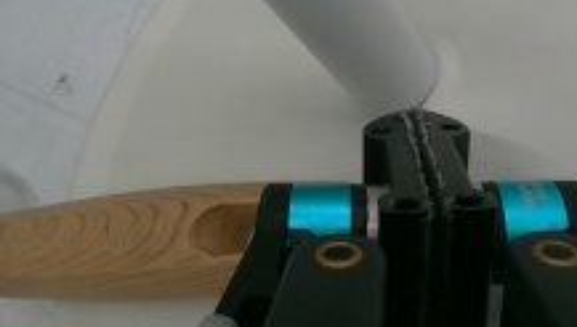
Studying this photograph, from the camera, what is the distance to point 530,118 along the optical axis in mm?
99

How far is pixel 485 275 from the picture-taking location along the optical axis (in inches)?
2.81

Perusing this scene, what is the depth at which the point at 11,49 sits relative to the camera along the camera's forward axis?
0.271 metres

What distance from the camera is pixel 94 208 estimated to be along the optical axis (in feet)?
0.413

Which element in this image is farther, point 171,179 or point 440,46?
point 171,179

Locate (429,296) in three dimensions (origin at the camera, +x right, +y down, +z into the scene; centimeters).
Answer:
(1.8, 1.7, 7.4)

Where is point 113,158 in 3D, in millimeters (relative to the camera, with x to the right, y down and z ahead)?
(-48, -2, 167)

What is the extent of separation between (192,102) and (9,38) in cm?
16.5

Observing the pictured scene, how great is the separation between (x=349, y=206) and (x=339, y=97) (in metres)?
0.051

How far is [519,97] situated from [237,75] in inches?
2.92

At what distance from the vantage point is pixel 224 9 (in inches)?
6.57

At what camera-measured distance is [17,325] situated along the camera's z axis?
17.9 centimetres

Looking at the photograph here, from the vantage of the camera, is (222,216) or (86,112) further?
(86,112)

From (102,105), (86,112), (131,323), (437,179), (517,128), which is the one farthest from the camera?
(86,112)

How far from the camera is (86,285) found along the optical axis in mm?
124

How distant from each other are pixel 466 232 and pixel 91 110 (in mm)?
168

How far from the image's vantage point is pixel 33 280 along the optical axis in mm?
139

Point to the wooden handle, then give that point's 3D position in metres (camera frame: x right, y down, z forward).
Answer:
(107, 245), at (-0.035, 0.016, 0.117)
